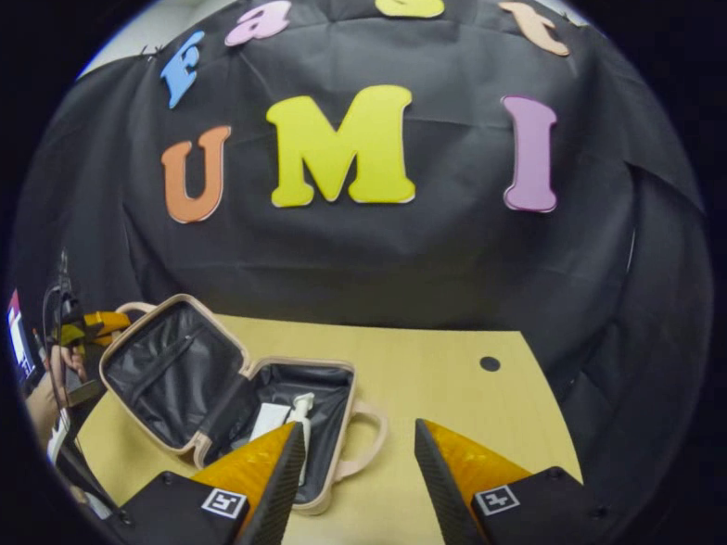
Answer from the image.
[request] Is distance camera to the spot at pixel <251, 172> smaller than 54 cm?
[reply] no
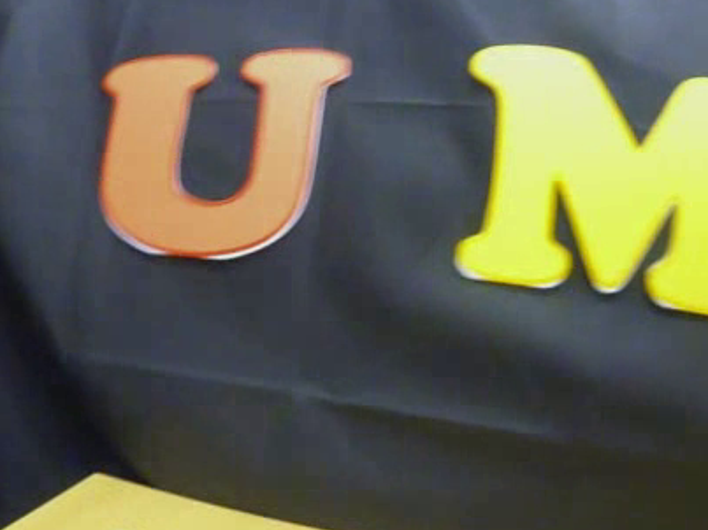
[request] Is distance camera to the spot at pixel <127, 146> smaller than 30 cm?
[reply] no
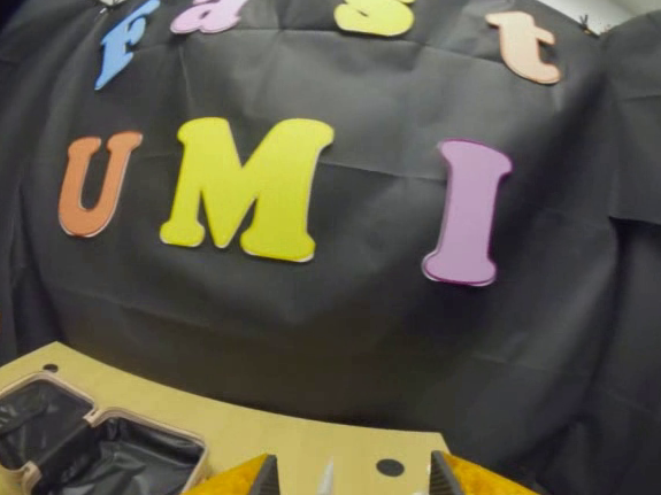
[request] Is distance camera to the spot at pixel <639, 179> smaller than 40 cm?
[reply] no
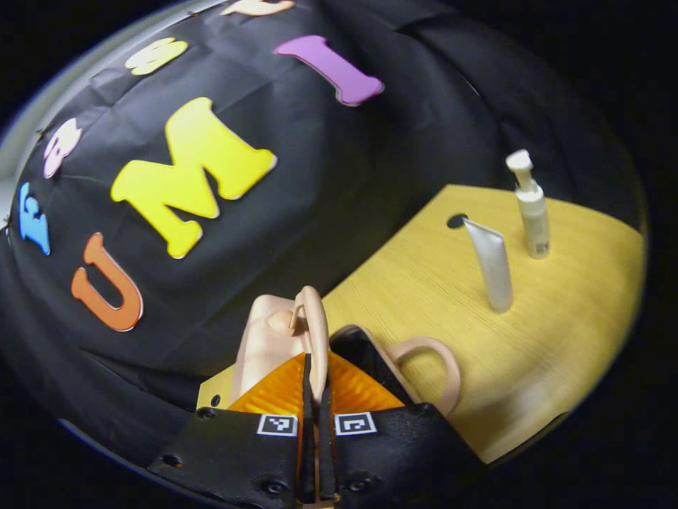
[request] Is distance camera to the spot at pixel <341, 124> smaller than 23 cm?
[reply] no
